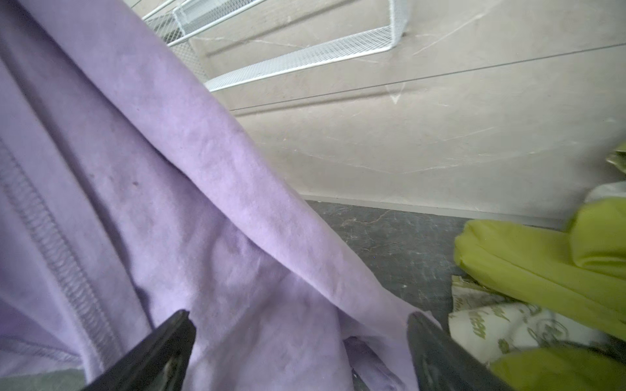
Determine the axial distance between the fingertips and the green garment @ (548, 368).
about 3.9 centimeters

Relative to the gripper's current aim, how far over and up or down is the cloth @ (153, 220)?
left: 8.2 centimeters; up: 2.0 centimeters

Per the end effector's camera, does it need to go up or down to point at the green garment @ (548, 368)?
down

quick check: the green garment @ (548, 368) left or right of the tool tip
right

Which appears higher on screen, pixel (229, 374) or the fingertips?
the fingertips

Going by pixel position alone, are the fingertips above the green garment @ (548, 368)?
yes

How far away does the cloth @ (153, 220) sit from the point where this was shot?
about 12.5 centimeters

